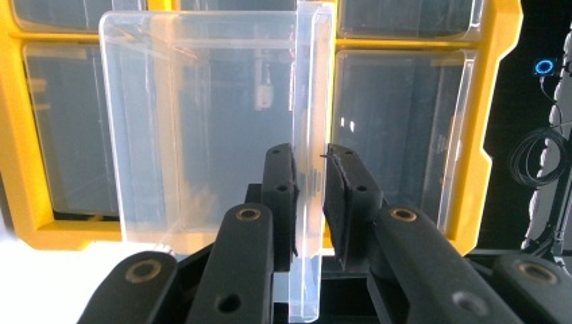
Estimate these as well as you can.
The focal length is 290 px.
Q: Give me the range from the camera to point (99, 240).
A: 19.4 centimeters.
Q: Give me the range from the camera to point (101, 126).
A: 18.8 centimeters.
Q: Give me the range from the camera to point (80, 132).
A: 18.9 centimeters.
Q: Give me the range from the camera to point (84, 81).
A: 18.1 centimeters.
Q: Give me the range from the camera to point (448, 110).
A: 18.6 centimeters.
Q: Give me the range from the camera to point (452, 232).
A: 19.0 centimeters.
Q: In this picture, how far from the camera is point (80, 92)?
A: 18.3 centimeters.
